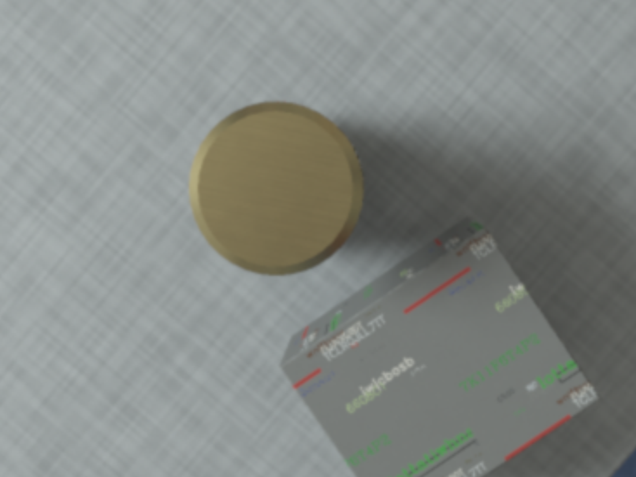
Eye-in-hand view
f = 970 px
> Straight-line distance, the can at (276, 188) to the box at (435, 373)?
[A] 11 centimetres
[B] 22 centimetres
A
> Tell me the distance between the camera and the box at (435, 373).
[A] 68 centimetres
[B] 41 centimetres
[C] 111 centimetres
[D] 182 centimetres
B
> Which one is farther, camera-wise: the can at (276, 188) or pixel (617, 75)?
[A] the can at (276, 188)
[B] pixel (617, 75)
B
